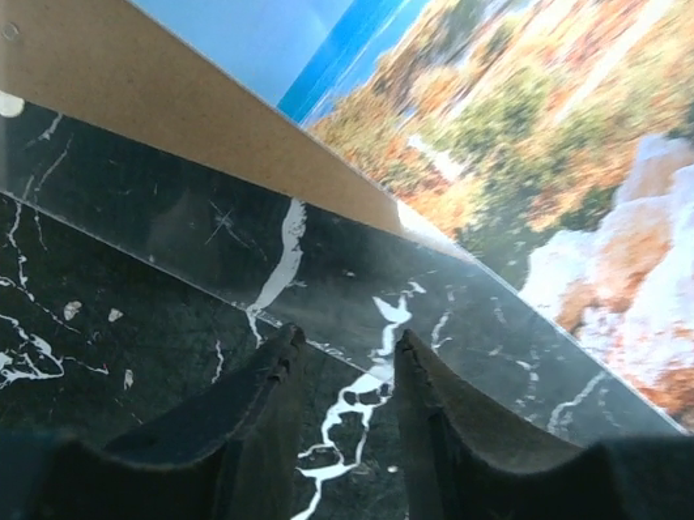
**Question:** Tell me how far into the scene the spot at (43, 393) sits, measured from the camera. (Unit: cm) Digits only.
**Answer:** 17.6

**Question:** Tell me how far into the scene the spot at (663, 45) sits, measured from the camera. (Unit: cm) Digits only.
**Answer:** 13.8

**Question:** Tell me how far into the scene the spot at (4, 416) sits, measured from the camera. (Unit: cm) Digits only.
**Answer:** 17.9

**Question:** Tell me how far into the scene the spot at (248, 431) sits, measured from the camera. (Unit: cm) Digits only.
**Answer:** 8.0

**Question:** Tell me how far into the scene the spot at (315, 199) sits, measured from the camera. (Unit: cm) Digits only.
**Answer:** 15.1

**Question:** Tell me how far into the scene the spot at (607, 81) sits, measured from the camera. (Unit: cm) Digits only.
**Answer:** 14.1

